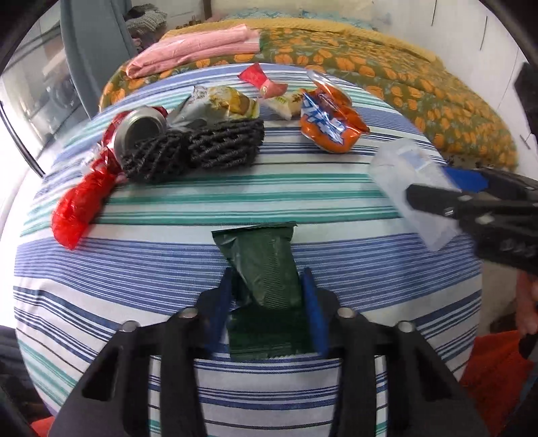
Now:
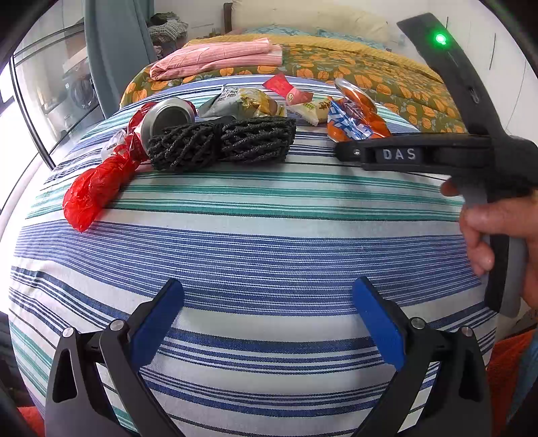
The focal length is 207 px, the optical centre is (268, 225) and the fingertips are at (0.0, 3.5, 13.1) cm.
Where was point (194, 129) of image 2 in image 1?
[162, 142]
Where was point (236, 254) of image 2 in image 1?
[210, 265]
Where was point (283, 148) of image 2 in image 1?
[249, 153]
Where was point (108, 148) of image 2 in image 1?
[87, 163]
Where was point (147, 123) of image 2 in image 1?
[118, 138]
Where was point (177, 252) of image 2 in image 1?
[157, 265]
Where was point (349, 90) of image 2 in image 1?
[321, 84]
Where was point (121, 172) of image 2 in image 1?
[101, 188]
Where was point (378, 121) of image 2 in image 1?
[352, 114]
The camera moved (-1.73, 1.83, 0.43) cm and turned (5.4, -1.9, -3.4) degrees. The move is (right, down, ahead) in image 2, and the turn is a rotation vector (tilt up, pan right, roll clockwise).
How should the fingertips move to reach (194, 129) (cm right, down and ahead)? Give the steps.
Match in image 1: (162, 142)
Lens distortion: large, but it mostly cancels out here
Without the rotation = (162, 142) rotated by (-5.4, 1.9, 3.4) degrees = (178, 159)
Shift in y = 159 − 129 = 30 px
Pixels from centre = 159 − 225 = -66 px
Depth = (focal length × move down − pixels from centre × move ahead) / shift = (207 × 1.83 − (-66) × 0.43) / 30 = (378.81 − (-28.38)) / 30 = 407.19 / 30 = 13.6 cm
Right of the camera ≈ -5.6 cm
Down from the camera ≈ -7.1 cm
Offset = (right, down, depth) − fingertips = (-5.6, -7.1, 13.6) − (0.0, 3.5, 13.1) = (-5.6, -10.6, 0.5) cm
Between the fingers? no
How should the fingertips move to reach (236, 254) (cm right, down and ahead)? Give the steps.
Match in image 1: (210, 265)
Lens distortion: small
Without the rotation = (210, 265) rotated by (-5.4, 1.9, 3.4) degrees = (213, 282)
Shift in y = 282 − 254 = 28 px
Pixels from centre = 282 − 225 = 57 px
Depth = (focal length × move down − pixels from centre × move ahead) / shift = (207 × 1.83 − 57 × 0.43) / 28 = (378.81 − 24.51) / 28 = 354.3 / 28 = 12.7 cm
Right of the camera = (x − centre x) × depth / focal length = (236 − 268) × 12.7 / 207 = -2.0 cm
Down from the camera = (y − centre y) × depth / focal length = (254 − 225) × 12.7 / 207 = 1.8 cm
Offset = (right, down, depth) − fingertips = (-2.0, 1.8, 12.7) − (0.0, 3.5, 13.1) = (-2.0, -1.7, -0.4) cm
Between the fingers? maybe
